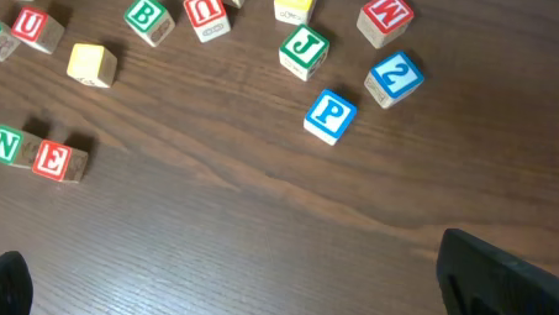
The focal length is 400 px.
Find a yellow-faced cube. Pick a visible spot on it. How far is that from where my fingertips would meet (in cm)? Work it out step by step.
Where the fingertips would meet: pixel (220, 276), depth ≈ 9.5 cm
Yellow-faced cube: pixel (93, 62), depth ≈ 35.3 cm
Forward = object depth − fingertip depth = 35.3 − 9.5 = 25.8 cm
Right of the fingertips ≈ -11.3 cm
Down from the fingertips ≈ -9.4 cm
Total distance = √(forward² + right² + down²) = √(25.8² + (-11.3)² + (-9.4)²) = 29.7 cm
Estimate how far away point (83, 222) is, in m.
0.36
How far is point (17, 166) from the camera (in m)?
0.36
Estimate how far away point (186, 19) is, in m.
0.38
